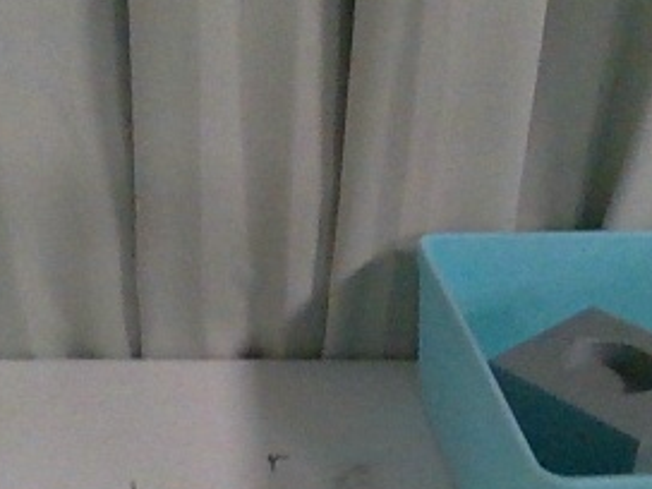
Q1. In this image, is the point at <526, 377> over 0.6 meters away from the camera? Reply YES or NO.
A1. NO

Q2. Is the camera closer to the point at <99, 142> than to the point at <631, 399>? Reply YES or NO.
A2. NO

Q3. From the camera, how far is the point at <557, 403>?
A3. Estimated at 0.473 meters.

